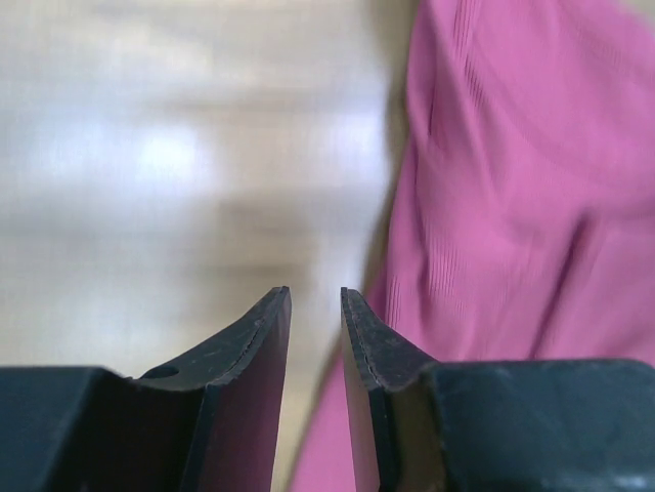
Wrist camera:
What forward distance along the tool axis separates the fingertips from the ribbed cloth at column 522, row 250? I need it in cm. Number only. 4.1
